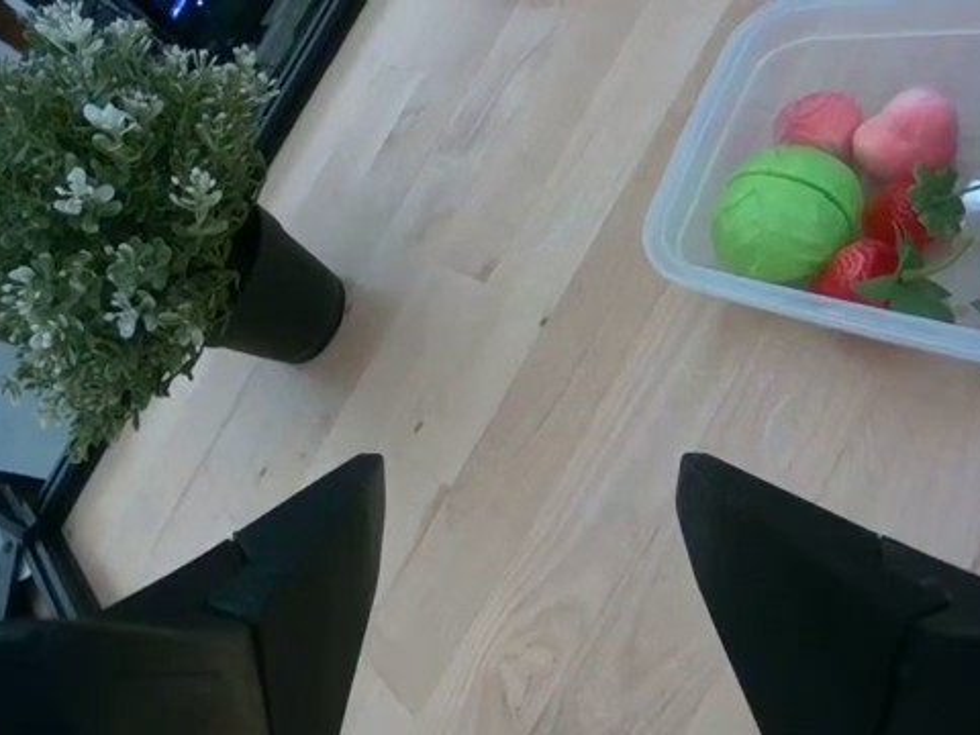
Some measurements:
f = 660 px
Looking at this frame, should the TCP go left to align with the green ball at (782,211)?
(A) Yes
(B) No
B
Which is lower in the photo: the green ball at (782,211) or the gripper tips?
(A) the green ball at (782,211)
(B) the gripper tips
B
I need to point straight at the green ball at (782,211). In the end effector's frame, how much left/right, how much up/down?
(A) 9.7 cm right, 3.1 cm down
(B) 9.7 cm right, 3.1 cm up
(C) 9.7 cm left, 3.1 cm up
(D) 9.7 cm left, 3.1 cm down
B
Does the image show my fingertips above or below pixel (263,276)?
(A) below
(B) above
A
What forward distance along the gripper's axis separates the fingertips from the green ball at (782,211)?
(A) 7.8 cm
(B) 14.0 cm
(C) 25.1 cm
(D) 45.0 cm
B
